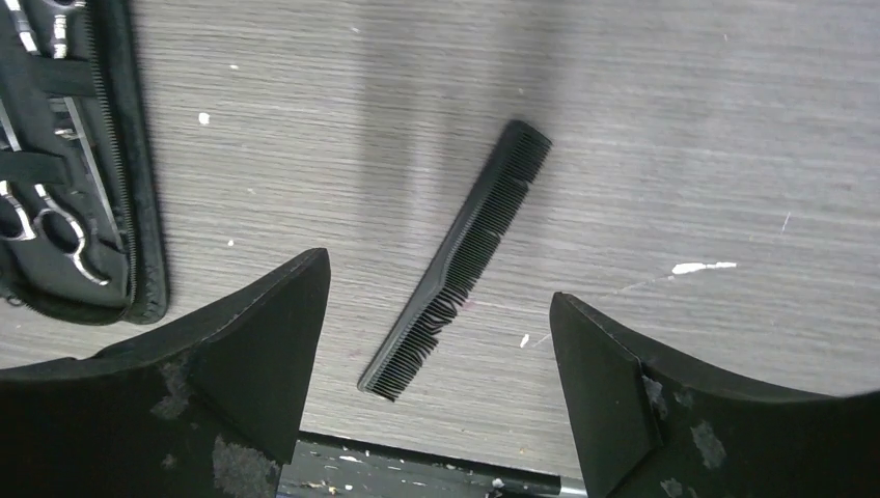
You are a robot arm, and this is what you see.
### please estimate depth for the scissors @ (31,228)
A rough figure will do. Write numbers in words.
twenty-three centimetres

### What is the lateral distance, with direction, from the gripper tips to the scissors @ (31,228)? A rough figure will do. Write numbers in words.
left twenty-one centimetres

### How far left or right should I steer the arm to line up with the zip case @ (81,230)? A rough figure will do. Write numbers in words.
left eighteen centimetres

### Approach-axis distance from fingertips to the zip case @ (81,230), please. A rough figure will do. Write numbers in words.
seven centimetres

